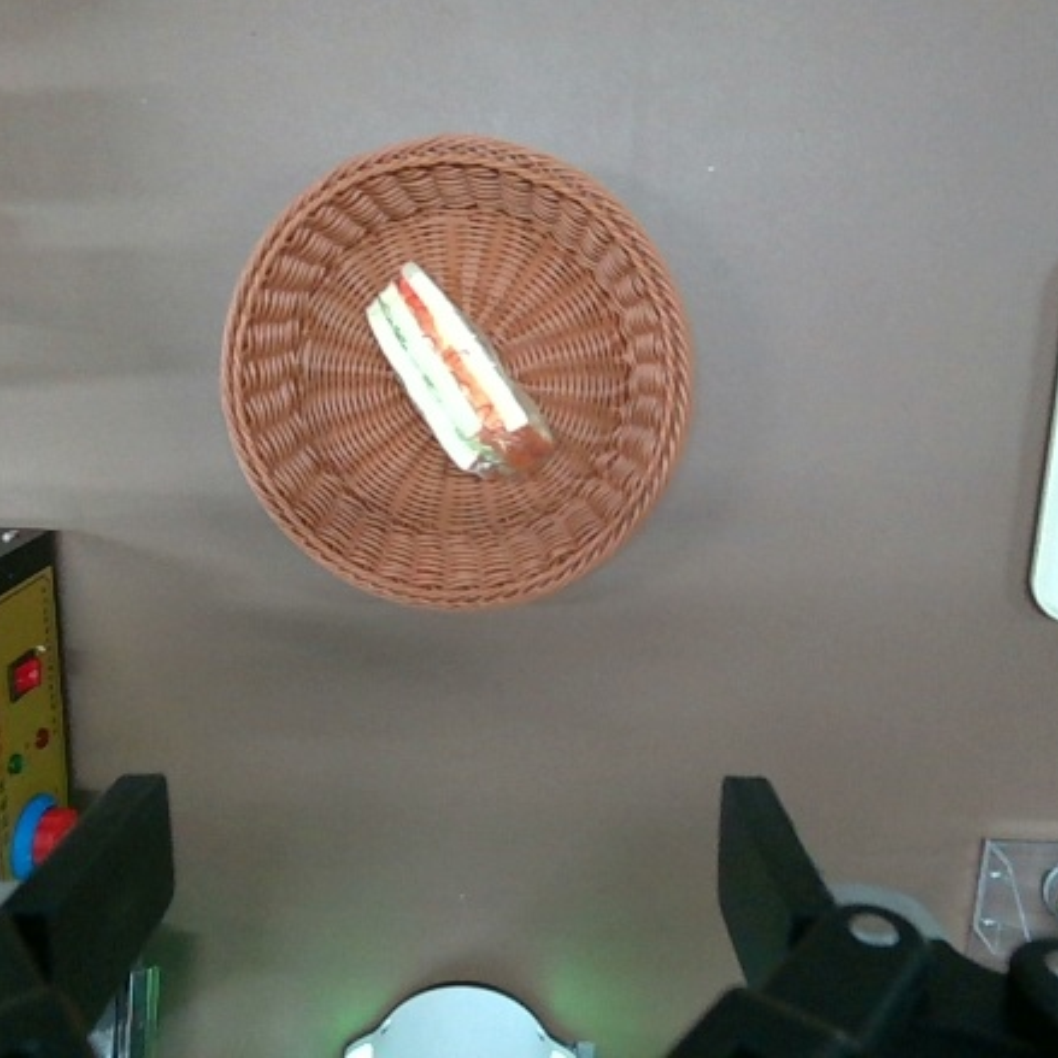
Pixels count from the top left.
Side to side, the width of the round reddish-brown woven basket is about 0.292m.
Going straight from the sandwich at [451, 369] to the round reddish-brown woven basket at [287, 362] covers 0.135m.
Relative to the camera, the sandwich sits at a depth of 0.540m.
